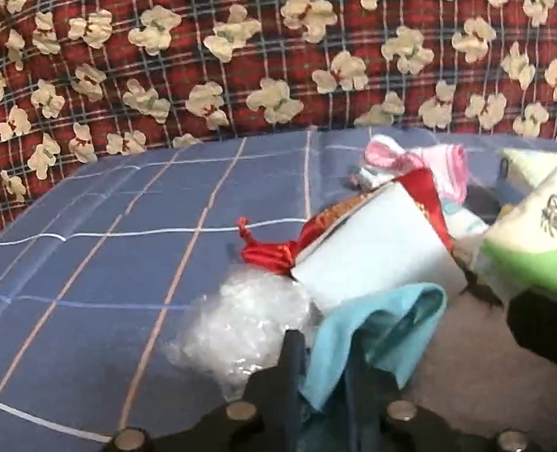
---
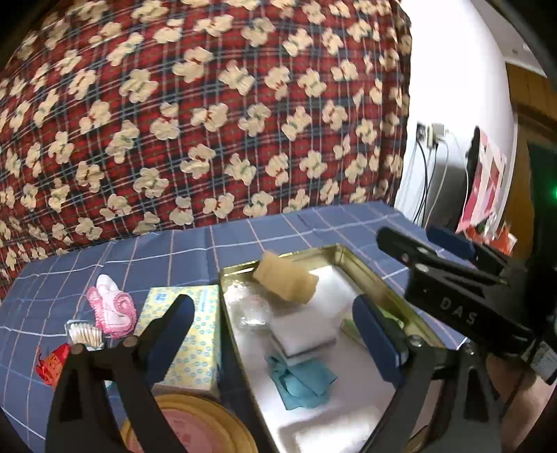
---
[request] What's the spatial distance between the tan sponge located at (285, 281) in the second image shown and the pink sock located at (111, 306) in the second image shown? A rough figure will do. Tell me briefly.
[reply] 228 millimetres
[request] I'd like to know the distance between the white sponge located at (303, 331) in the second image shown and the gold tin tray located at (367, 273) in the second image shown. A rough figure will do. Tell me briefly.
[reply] Somewhere around 135 millimetres.
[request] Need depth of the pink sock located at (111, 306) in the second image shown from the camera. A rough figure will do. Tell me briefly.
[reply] Estimated at 207 millimetres.
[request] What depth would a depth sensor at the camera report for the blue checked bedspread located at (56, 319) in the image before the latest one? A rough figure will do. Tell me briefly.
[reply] Close to 199 millimetres.
